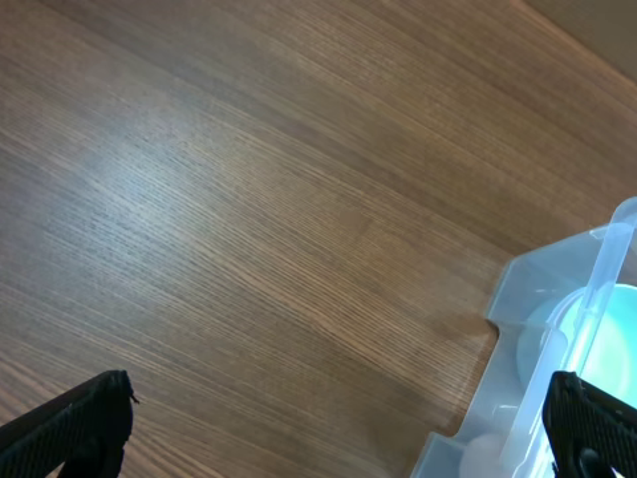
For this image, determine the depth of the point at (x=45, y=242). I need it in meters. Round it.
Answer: 0.31
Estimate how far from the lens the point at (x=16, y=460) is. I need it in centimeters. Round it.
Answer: 7
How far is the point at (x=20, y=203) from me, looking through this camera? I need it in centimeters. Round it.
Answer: 32
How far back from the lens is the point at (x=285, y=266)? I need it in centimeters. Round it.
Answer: 34
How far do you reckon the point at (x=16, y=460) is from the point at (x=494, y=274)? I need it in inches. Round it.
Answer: 14
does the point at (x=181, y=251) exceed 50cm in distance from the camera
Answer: No.
